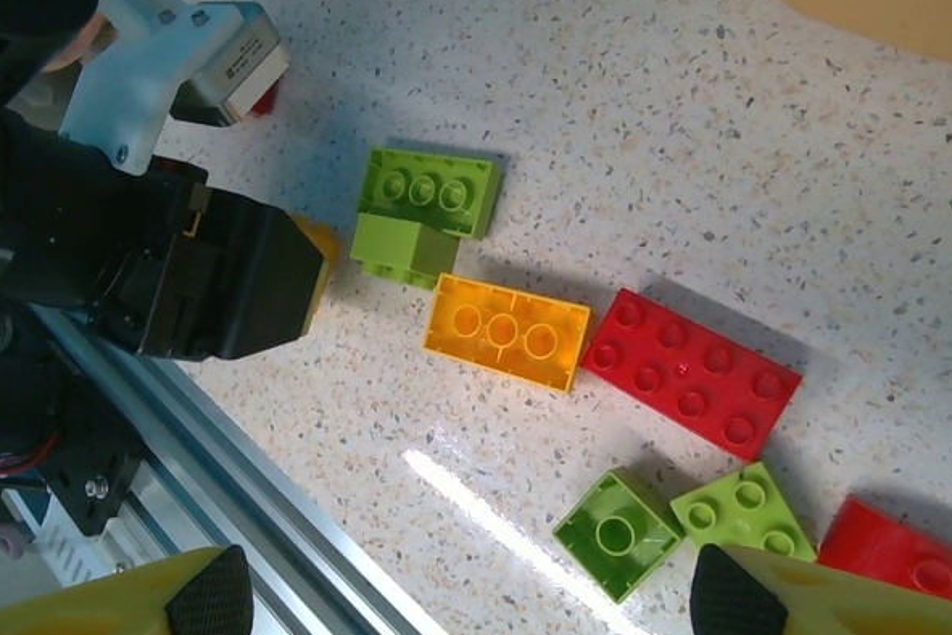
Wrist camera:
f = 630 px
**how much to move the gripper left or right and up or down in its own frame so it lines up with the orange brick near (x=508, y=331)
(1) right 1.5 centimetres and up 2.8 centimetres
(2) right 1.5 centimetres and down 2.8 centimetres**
(2)

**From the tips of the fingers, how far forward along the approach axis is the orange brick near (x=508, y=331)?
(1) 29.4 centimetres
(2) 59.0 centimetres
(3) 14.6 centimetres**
(3)

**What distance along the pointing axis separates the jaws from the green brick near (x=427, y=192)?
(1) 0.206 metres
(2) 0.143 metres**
(1)

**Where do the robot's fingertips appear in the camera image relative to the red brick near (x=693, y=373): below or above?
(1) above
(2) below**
(2)

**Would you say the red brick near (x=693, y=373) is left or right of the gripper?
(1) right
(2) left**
(1)

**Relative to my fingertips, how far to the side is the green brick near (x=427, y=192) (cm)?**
left 1.7 centimetres

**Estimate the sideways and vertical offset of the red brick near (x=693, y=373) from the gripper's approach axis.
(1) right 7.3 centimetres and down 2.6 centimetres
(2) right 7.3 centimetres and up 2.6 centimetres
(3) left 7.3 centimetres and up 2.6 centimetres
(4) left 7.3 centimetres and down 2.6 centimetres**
(1)

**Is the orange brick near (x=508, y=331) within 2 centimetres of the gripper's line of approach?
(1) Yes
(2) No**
(2)

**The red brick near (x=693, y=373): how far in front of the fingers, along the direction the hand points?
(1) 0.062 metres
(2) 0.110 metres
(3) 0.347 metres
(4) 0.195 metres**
(2)

